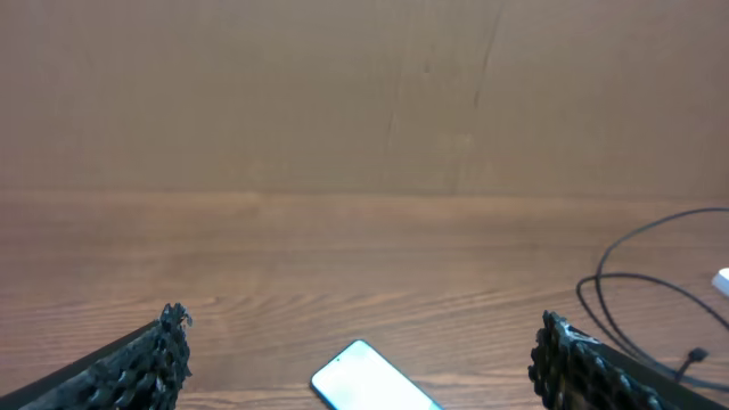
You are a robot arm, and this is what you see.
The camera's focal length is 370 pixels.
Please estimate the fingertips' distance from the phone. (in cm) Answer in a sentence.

The phone sits 30.8 centimeters from the gripper's fingertips.

